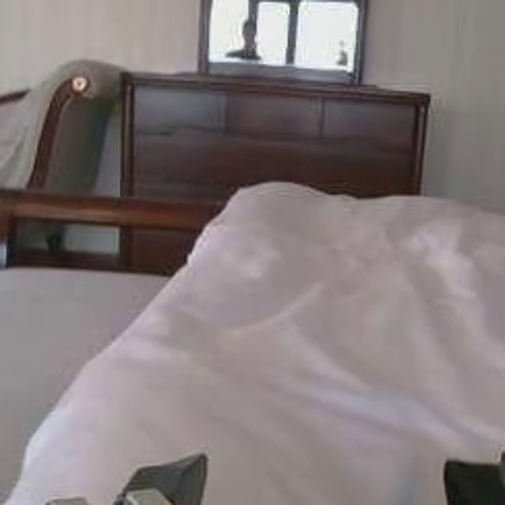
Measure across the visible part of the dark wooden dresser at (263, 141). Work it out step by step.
Actual size ≈ 114.2 cm
Endpoints: (123, 134), (423, 151)
Size in the image = √((423 - 123)² + (151 - 134)²) = 300 px
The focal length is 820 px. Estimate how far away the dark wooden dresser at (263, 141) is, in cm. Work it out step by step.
Distance from the camera = focal length × actual size / size in the image = 820 × 114.2 / 300 = 312.1 cm
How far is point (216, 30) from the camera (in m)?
3.45
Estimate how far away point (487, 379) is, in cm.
57.0
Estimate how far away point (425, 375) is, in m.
0.56
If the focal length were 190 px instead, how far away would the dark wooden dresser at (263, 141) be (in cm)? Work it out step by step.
Distance from the camera = focal length × actual size / size in the image = 190 × 114.2 / 300 = 72.3 cm
